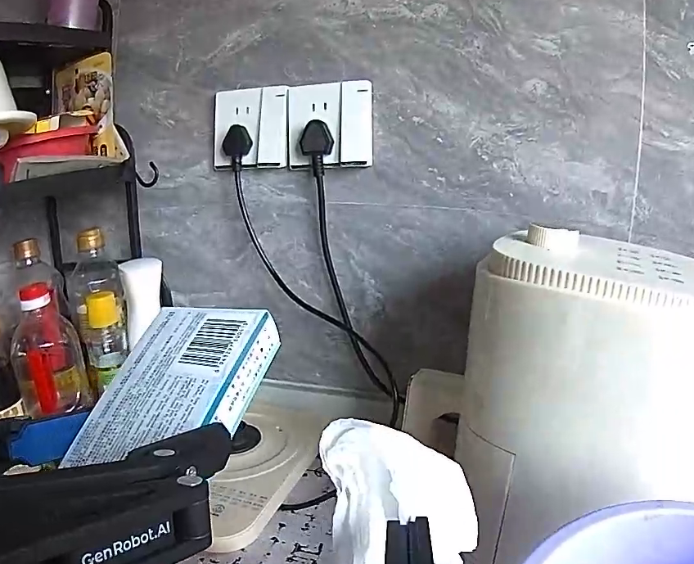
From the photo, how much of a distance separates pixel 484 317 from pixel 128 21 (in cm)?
57.3

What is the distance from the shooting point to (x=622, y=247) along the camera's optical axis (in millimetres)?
375

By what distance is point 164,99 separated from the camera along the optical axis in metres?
0.553

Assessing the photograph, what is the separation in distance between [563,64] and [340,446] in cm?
43.5

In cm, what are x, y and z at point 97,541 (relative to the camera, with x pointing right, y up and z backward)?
(-5.7, -5.3, -9.0)

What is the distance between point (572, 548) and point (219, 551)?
0.298m

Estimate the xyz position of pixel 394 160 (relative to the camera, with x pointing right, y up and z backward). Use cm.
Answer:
(4.5, 12.4, -49.6)

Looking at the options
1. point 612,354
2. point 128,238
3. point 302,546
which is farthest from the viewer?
point 128,238

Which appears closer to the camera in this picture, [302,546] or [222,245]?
[302,546]

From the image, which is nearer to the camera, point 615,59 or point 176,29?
point 615,59

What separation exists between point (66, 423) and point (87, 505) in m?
0.108

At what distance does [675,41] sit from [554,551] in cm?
47.8

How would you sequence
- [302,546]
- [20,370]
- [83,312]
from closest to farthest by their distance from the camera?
[302,546]
[20,370]
[83,312]

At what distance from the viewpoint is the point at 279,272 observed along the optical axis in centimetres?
56.0

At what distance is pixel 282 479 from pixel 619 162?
1.455 ft

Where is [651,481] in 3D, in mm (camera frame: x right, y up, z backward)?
(186, -114, -248)

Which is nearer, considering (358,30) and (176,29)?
(358,30)

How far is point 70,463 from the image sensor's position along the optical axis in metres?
0.174

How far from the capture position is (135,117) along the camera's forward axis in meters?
0.570

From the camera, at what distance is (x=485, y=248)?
1.603 feet

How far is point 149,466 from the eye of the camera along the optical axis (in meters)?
0.124

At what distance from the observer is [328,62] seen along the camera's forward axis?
49.1cm

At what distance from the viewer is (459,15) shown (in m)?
0.442
